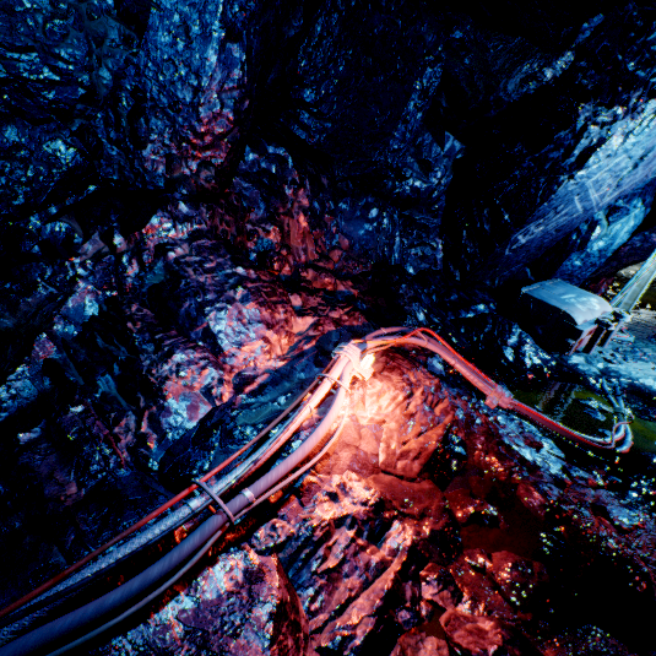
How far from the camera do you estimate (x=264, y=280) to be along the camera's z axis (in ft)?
11.8

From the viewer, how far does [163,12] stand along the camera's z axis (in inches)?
104

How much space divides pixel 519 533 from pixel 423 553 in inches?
35.7

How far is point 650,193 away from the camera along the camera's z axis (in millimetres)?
6999

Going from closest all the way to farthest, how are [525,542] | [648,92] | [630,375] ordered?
[525,542] < [648,92] < [630,375]

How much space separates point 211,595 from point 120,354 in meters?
1.68

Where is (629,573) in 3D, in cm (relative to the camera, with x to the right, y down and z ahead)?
(205, 168, 271)

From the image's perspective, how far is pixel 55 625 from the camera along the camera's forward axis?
134cm

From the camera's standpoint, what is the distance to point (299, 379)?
3321 mm

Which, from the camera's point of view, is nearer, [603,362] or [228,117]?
[228,117]

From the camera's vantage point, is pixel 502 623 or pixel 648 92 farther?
pixel 648 92

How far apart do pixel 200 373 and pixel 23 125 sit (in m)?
1.93

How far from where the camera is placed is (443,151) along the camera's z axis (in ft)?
17.1

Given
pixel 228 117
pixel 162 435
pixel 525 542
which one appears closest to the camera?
pixel 162 435

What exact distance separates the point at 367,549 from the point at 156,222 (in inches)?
110

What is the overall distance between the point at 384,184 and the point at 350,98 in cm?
116

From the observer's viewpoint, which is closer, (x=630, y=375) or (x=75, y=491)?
(x=75, y=491)

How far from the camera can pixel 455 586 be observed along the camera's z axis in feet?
7.57

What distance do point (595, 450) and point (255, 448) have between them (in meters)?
3.54

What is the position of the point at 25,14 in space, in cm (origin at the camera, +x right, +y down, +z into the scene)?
(-161, -166, 208)

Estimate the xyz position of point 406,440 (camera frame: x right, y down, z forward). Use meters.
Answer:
(0.64, 0.94, 3.24)

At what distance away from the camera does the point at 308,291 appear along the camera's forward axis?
4.16 metres

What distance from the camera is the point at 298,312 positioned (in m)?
3.86
